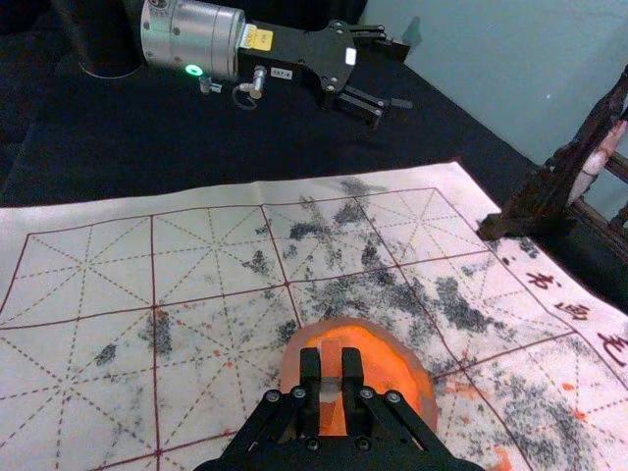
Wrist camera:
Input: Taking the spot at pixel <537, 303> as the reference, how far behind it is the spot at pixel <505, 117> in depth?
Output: 21.3 centimeters
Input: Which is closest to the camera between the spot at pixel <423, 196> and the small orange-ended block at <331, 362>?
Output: the small orange-ended block at <331, 362>
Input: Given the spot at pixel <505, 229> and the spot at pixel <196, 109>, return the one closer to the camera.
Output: the spot at pixel <505, 229>
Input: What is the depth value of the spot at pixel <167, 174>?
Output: 39.5 centimeters
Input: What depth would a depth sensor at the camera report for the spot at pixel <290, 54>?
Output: 31.4 centimeters
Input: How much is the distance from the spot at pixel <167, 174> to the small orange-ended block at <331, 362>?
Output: 31.1 centimeters
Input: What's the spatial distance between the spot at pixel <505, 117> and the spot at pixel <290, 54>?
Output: 35.4 centimeters
